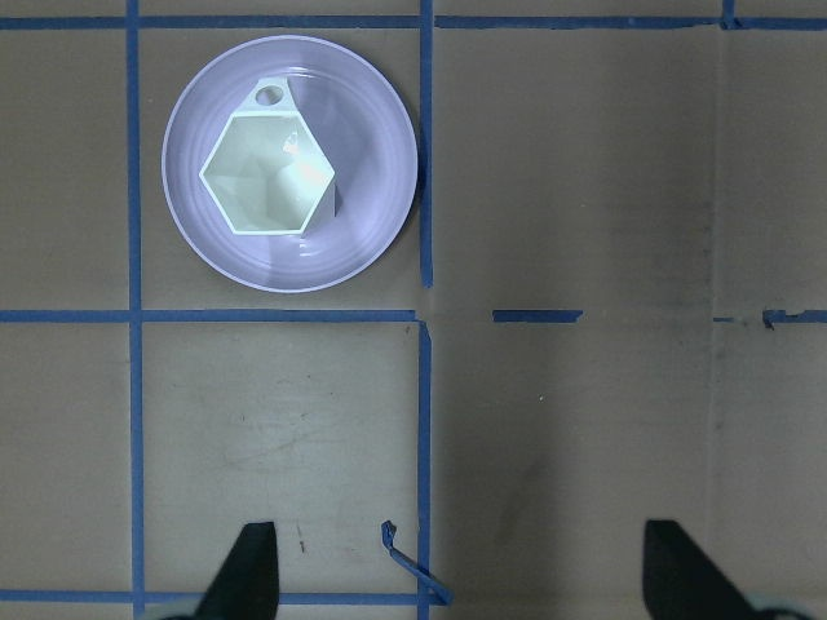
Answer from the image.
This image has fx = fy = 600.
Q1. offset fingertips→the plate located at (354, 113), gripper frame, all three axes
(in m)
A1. 0.063 to the left, 0.184 up and 0.346 forward

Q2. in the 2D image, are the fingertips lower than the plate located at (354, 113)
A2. yes

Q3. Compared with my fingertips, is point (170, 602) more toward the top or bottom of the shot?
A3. bottom

